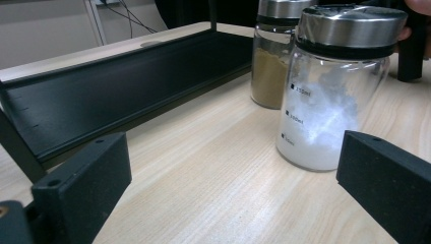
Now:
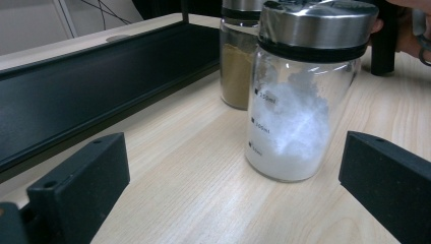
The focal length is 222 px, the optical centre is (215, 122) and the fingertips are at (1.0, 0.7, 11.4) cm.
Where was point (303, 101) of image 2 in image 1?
[332, 98]
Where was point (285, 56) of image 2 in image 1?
[321, 54]
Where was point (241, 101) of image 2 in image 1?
[271, 100]
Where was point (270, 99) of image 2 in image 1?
[306, 92]
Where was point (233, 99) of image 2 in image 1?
[263, 98]
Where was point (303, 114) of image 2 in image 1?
[332, 110]
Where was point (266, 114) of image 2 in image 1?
[300, 107]
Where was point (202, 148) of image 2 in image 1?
[237, 140]
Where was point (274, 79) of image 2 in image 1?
[305, 78]
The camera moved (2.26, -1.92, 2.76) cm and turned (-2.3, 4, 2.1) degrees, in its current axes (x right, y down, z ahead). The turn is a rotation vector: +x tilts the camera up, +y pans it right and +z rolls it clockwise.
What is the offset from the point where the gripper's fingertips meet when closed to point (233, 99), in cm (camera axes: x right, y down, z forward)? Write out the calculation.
Match in image 1: (263, 98)
Lens distortion: small
With the camera's turn undone = (263, 98) rotated by (2.3, -4, -2.1) degrees = (246, 88)
Parallax in x = 246 - 233 = 13 px
Pixels from centre = 246 - 215 = 31 px
Depth = (focal length * move right - pixels from centre * move ahead) / parallax = (222 * 2.26 - 31 * 2.76) / 13 = (501.72 - 85.56) / 13 = 416.16 / 13 = 32.0 cm
Right of the camera = (x - centre x) * depth / focal length = (233 - 215) * 32.0 / 222 = 2.6 cm
Down from the camera = (y - centre y) * depth / focal length = (99 - 122) * 32.0 / 222 = -3.3 cm
From the fingertips = (right, down, depth) - fingertips = (2.6, -3.3, 32.0) - (1.0, 0.7, 11.4) = (1.6, -4.0, 20.6) cm
If I closed now, would that point be between the fingertips? no
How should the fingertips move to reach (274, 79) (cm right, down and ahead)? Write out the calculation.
Match in image 1: (305, 78)
Lens distortion: small, but the point shifts too little to triangulate reliably
Depth by eye: about 16.9 cm
Right of the camera = (x - centre x) * depth / focal length = (274 - 215) * 16.9 / 222 = 4.5 cm
Down from the camera = (y - centre y) * depth / focal length = (79 - 122) * 16.9 / 222 = -3.3 cm
From the fingertips = (right, down, depth) - fingertips = (4.5, -3.3, 16.9) - (1.0, 0.7, 11.4) = (3.5, -4.0, 5.5) cm
If I closed now, would that point be between the fingertips? no
